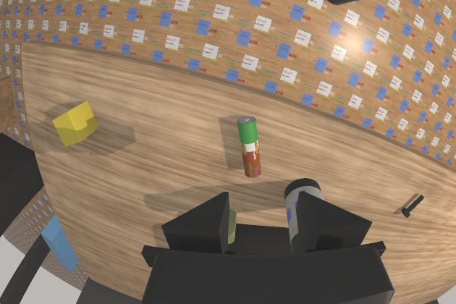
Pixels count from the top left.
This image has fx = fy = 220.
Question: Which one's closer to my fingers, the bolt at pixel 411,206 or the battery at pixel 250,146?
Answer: the battery

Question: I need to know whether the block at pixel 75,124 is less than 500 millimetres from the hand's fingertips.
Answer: yes

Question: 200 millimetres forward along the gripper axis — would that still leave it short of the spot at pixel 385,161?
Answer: no

